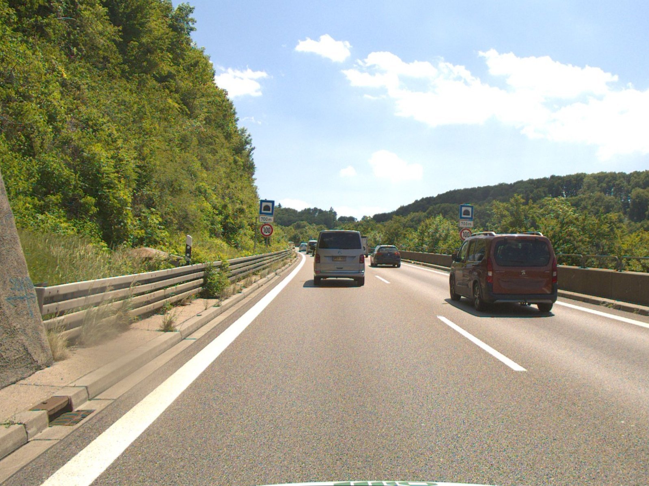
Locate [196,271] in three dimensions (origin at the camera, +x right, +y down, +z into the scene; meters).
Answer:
(-3.00, 0.64, 15.56)

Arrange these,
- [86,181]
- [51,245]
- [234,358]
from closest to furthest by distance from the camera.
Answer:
[234,358] < [51,245] < [86,181]

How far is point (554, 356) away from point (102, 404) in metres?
5.98

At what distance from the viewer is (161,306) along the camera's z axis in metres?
12.3

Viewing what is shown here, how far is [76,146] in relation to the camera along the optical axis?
1775 centimetres

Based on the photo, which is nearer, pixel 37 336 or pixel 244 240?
pixel 37 336

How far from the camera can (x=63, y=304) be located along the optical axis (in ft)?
26.3

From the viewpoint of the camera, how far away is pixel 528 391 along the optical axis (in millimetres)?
6776

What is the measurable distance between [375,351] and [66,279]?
433 centimetres

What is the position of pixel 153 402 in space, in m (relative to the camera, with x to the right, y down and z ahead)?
(-1.61, 1.44, 6.28)

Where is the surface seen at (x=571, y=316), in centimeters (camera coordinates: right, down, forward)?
(537, 153, 1403)

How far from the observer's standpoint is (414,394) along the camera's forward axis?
6.62m

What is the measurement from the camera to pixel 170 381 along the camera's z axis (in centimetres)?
719

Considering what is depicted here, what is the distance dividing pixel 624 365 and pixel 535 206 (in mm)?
43462

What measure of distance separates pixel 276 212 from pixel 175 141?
266 inches

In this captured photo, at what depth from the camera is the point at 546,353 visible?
30.8 feet

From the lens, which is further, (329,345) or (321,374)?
(329,345)

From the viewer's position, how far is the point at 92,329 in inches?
344

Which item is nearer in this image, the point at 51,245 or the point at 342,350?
the point at 342,350

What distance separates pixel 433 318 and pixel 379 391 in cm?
689

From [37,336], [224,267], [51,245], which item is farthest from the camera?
[224,267]

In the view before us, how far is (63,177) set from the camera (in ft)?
52.7

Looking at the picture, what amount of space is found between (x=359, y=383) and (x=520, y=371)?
212cm
